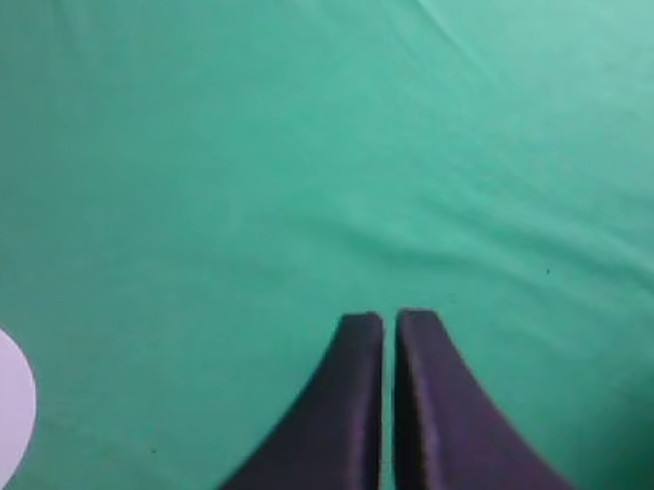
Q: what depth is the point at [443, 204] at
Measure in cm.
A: 43.5 cm
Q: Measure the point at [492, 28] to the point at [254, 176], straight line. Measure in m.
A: 0.199 m
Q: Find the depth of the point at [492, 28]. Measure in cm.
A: 51.7 cm
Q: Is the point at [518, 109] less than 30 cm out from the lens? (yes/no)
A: no
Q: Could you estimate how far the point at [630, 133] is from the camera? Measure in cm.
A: 46.1 cm
